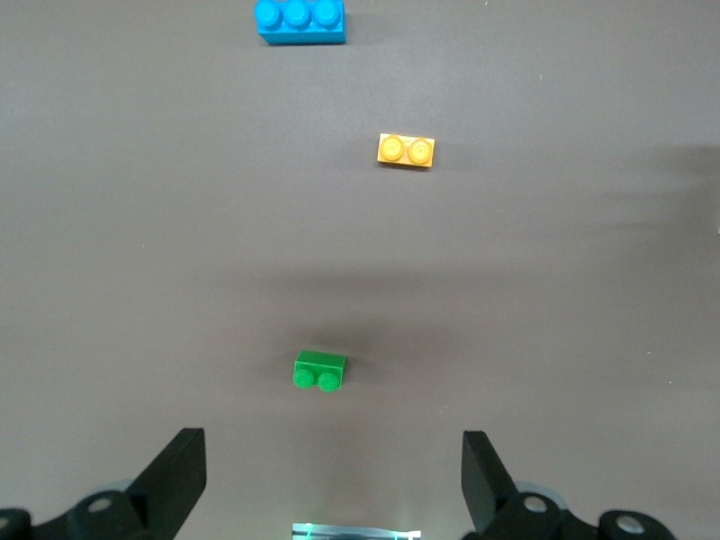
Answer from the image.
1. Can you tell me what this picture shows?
It shows a few colourful toy bricks spread out on a plain grey surface, with the two dark fingers of my gripper at the bottom.
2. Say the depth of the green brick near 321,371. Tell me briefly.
I'd estimate 55.9 centimetres.
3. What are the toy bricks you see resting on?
A grey surface
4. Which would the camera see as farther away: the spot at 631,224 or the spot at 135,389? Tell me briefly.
The spot at 135,389 lies farther out.
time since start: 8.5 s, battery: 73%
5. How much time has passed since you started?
8.5 s have passed since I started.
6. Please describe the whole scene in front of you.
I'm looking at a smooth grey surface with a blue, a yellow and a green toy brick spaced apart on it. The two black fingers of my gripper reach in from the bottom corners, and a shiny, pale bluish strip shows at the bottom edge between them. Soft shadows and faint reflections fall across the surface.
